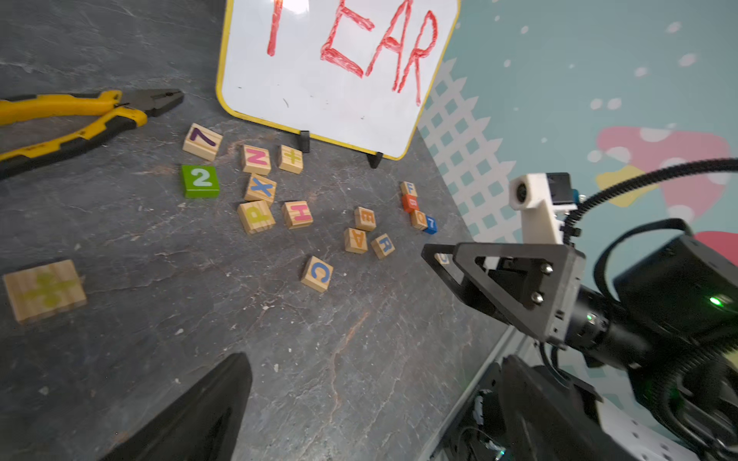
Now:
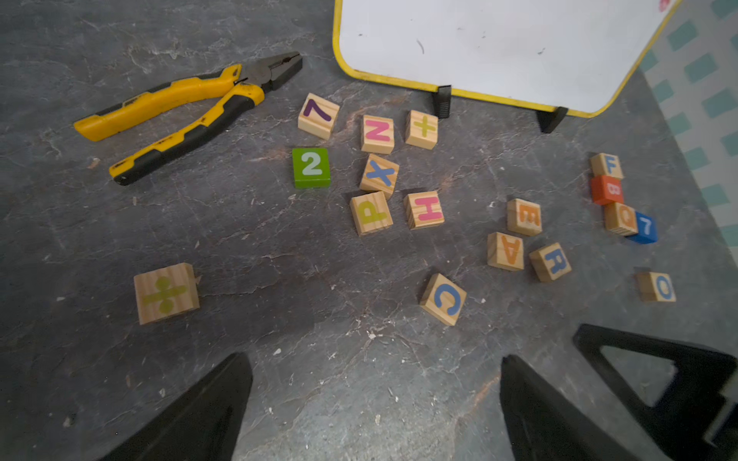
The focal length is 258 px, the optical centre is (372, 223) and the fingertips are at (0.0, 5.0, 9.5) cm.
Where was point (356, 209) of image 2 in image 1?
[244, 212]
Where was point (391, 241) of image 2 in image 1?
[274, 237]
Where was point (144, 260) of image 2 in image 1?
[6, 264]
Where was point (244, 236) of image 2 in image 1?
[134, 237]
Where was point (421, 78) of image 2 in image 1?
[286, 124]
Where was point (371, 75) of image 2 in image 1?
[248, 116]
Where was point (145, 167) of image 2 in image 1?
[5, 172]
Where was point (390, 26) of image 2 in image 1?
[262, 85]
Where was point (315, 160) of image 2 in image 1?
[204, 175]
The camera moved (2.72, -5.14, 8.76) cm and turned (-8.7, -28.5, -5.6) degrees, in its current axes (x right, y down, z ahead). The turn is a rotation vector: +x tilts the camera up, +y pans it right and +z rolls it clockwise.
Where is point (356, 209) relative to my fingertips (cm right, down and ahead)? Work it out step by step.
Match in image 1: (244, 212)
Lens distortion: small
Without the rotation = (244, 212) rotated by (8.7, 28.5, 5.6) degrees = (384, 169)
Parallax in y = 169 - 209 = -40 px
Pixels from centre = 169 - 223 = -54 px
Depth = (focal length × move down - pixels from centre × move ahead) / parallax = (258 × (-5.14) - (-54) × 8.76) / (-40) = (-1326.12 - (-473.04)) / (-40) = -853.08 / (-40) = 21.3 cm
Right of the camera = (x - centre x) × depth / focal length = (356 - 372) × 21.3 / 258 = -1.3 cm
Down from the camera = (y - centre y) × depth / focal length = (209 - 223) × 21.3 / 258 = -1.2 cm
Offset = (right, down, depth) - fingertips = (-1.3, -1.2, 21.3) - (0.0, 5.0, 9.5) = (-1.3, -6.2, 11.8) cm
Between the fingers? no
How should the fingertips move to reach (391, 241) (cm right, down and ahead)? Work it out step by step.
Match in image 1: (274, 237)
Lens distortion: small
Without the rotation = (274, 237) rotated by (8.7, 28.5, 5.6) degrees = (408, 194)
Parallax in y = 194 - 241 = -47 px
Pixels from centre = 194 - 223 = -29 px
Depth = (focal length × move down - pixels from centre × move ahead) / parallax = (258 × (-5.14) - (-29) × 8.76) / (-47) = (-1326.12 - (-254.04)) / (-47) = -1072.08 / (-47) = 22.8 cm
Right of the camera ≈ 1.8 cm
Down from the camera ≈ 1.4 cm
Offset = (right, down, depth) - fingertips = (1.8, 1.4, 22.8) - (0.0, 5.0, 9.5) = (1.8, -3.6, 13.3) cm
Between the fingers? no
